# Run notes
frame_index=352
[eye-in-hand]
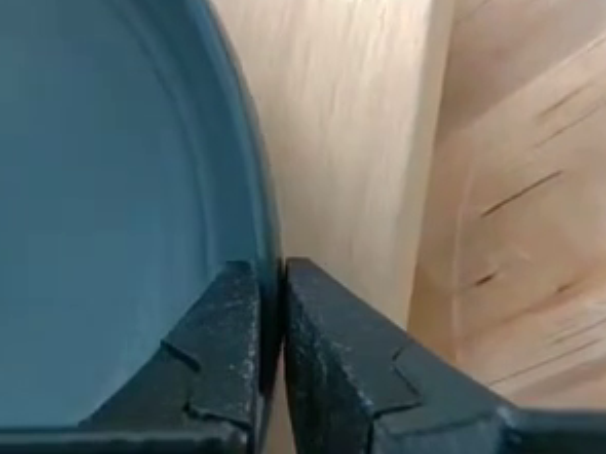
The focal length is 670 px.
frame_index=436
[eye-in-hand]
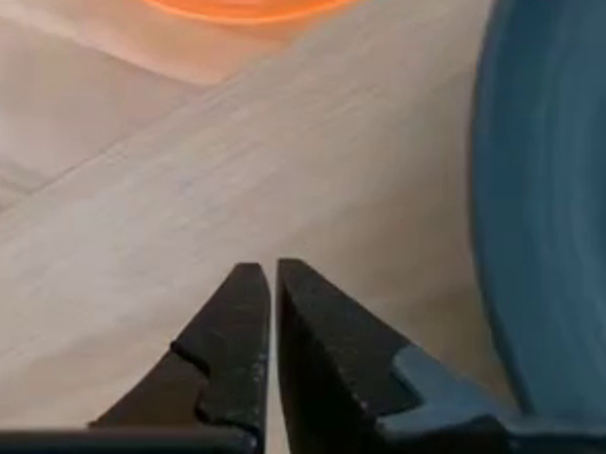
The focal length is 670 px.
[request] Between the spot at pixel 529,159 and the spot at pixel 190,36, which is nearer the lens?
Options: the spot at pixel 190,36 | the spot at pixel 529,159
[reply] the spot at pixel 529,159
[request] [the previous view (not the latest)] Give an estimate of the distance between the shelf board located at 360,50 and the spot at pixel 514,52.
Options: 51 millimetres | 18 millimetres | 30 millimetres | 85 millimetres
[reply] 51 millimetres
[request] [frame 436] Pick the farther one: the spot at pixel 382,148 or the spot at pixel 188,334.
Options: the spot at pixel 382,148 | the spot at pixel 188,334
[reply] the spot at pixel 382,148
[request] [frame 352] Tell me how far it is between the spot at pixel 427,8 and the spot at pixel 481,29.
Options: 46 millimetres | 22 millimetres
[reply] 46 millimetres
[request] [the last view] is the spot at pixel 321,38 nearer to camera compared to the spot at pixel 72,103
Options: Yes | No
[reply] Yes
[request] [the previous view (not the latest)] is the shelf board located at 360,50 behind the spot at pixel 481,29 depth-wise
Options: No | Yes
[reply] No
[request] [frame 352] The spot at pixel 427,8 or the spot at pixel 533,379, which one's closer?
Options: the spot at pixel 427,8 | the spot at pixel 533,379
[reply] the spot at pixel 427,8
